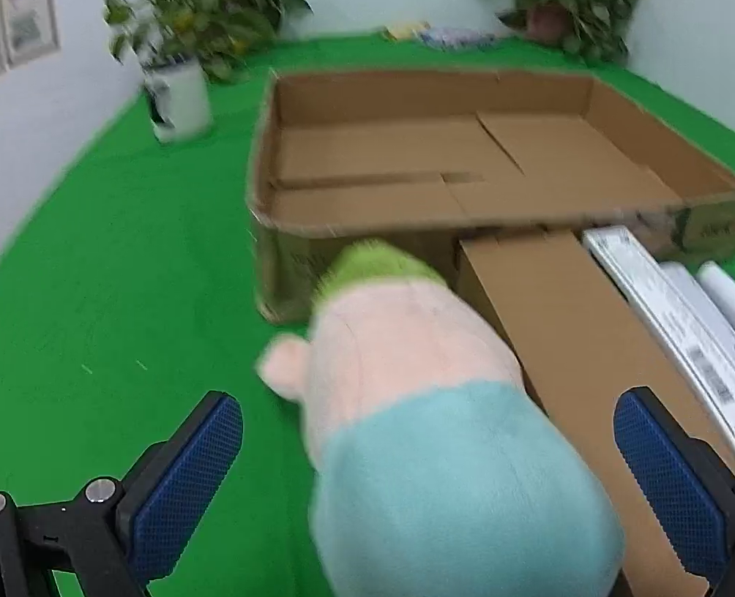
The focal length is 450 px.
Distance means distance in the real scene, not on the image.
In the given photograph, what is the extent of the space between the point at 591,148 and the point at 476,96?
0.185m

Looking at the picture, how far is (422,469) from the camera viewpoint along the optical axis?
0.407 feet

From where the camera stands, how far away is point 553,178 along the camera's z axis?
0.477 metres

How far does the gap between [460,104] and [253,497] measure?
573mm

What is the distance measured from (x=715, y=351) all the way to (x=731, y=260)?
25.8 centimetres

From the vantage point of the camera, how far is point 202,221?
1.477 feet

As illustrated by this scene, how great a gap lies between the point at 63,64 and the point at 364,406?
191.5 centimetres

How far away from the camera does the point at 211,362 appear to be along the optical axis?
1.023ft

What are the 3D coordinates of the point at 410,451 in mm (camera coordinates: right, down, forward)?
(12, 46, 131)

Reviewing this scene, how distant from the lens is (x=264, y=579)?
0.198m

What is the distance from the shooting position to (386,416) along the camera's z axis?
147 millimetres

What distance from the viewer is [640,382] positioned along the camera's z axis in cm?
19.9

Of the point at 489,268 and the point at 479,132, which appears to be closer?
the point at 489,268

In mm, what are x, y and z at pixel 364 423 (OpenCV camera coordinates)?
(-2, 42, 149)

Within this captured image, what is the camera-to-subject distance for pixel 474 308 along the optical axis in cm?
27.6

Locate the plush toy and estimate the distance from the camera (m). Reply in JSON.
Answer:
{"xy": [441, 456], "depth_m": 0.126}

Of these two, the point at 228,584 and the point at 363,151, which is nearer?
the point at 228,584

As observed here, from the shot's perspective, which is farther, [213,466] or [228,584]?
[228,584]
